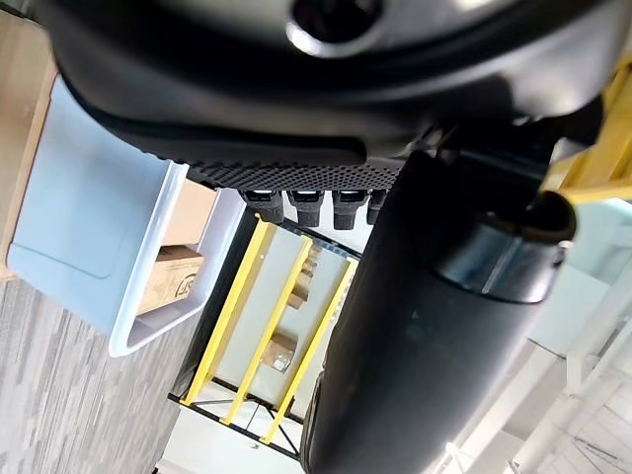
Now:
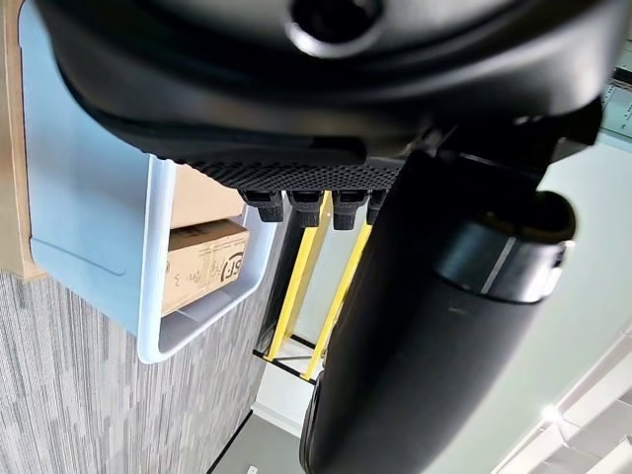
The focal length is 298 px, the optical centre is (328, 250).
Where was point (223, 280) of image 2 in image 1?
[176, 296]
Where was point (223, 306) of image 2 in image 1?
[172, 320]
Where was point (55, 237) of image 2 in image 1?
[40, 244]
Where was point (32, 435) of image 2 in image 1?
out of view
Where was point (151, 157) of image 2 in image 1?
[159, 191]
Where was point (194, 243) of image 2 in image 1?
[163, 259]
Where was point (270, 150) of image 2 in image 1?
on the gripper
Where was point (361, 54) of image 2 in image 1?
on the gripper
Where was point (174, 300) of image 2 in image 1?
[138, 306]
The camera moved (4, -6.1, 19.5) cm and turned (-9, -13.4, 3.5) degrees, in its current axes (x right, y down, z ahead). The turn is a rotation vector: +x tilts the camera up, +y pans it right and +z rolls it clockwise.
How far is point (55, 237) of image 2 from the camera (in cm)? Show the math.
In image 1: (40, 244)
Lens distortion: small
With the camera's turn undone = (40, 244) rotated by (9, 13.4, -3.5) degrees = (148, 214)
Shift in x = 148 - 55 = 93 px
Pixels from centre = 148 - 328 = -180 px
Depth = (focal length · move right - pixels from centre · move ahead) / shift = (298 · 4 - (-180) · 19.5) / 93 = (1192 - (-3510)) / 93 = 4702 / 93 = 50.6 cm
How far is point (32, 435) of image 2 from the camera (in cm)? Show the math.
In image 1: out of view, so can't triangulate
Estimated depth ≈ 86.1 cm
